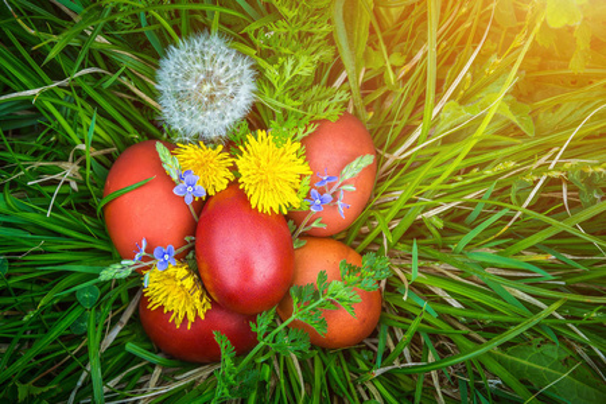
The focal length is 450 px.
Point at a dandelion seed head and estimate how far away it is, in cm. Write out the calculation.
Pixel: (205, 88)
Opposite edges: (194, 140), (214, 35)
Apparent size = √((214 - 194)² + (140 - 35)²) = 107 px
Real size ≈ 4.7 cm
Depth = focal length · real size / apparent size = 450 · 4.7 / 107 = 19.8 cm
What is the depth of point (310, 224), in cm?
22.2
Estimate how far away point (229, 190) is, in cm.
20.6
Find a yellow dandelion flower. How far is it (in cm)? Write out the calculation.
Pixel: (271, 173)
Opposite edges: (259, 131), (283, 212)
Apparent size = √((283 - 259)² + (212 - 131)²) = 84 px
Real size ≈ 3.5 cm
Depth = focal length · real size / apparent size = 450 · 3.5 / 84 = 18.8 cm
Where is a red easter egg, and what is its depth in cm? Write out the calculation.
Pixel: (243, 253)
Opposite edges: (220, 191), (264, 310)
Apparent size = √((264 - 220)² + (310 - 191)²) = 127 px
Real size ≈ 5.5 cm
Depth = focal length · real size / apparent size = 450 · 5.5 / 127 = 19.5 cm
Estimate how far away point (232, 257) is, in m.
0.19
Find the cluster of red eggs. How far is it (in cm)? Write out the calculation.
Pixel: (244, 245)
Opposite edges: (115, 245), (354, 251)
Apparent size = √((354 - 115)² + (251 - 245)²) = 239 px
Real size ≈ 10.8 cm
Depth = focal length · real size / apparent size = 450 · 10.8 / 239 = 20.3 cm
